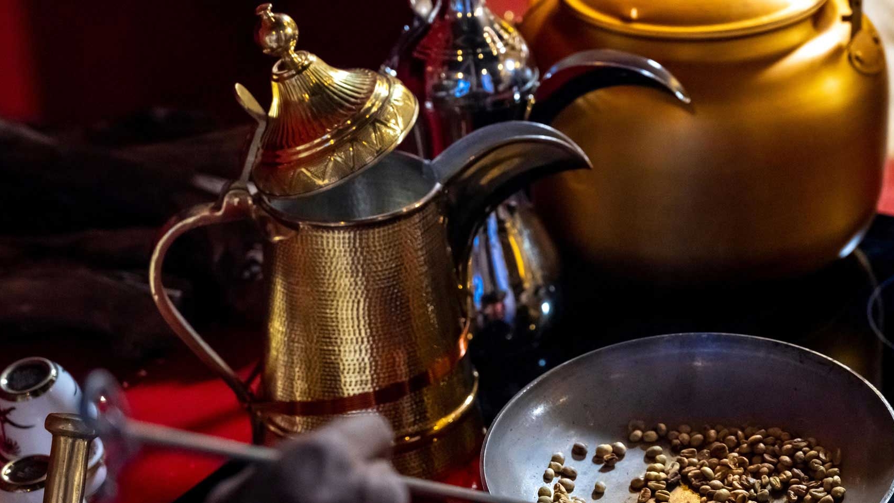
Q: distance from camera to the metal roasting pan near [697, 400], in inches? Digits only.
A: 38.0
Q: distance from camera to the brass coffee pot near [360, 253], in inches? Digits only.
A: 35.4
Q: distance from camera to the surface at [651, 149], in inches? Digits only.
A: 40.4
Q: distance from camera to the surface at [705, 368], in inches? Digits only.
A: 37.9
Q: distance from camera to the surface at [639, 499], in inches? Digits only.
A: 36.1
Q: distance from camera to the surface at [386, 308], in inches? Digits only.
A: 36.0
